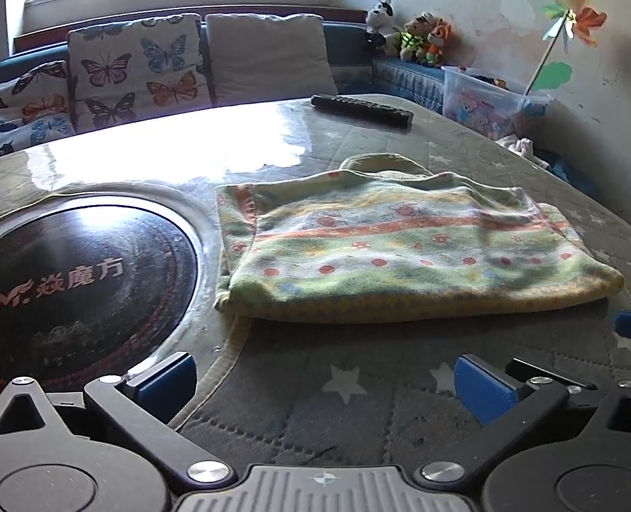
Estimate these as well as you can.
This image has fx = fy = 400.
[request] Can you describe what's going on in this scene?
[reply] A gripper is facing a table with a grey, star-patterned covering, where a colourful striped cloth item lies near a dark round panel. Behind the table is a blue seat with cushions and some stuffed toys, and a clear plastic bin stands beside it.
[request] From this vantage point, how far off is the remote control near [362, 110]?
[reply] Around 592 millimeters
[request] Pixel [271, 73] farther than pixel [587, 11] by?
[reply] Around 729 millimeters
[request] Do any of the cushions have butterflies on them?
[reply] Yes, some do.
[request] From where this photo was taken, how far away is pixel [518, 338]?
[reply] Around 242 millimeters
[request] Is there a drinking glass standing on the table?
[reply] No, there isn't one.
